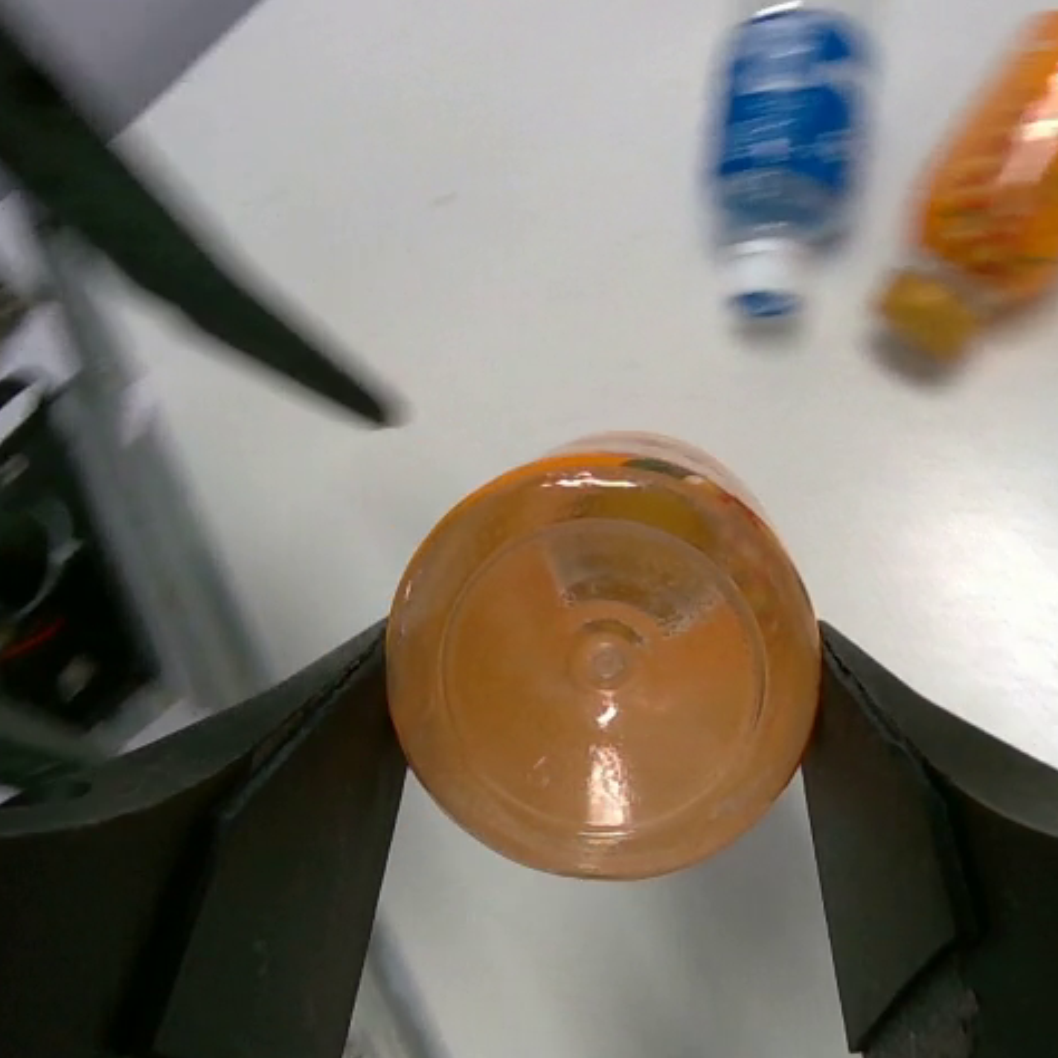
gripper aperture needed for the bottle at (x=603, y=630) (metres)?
Around 0.062 metres
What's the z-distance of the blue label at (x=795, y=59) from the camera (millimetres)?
Around 339 millimetres
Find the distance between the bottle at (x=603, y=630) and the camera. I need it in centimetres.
Around 12.5 centimetres
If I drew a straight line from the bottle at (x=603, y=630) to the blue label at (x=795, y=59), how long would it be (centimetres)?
Around 30.0 centimetres
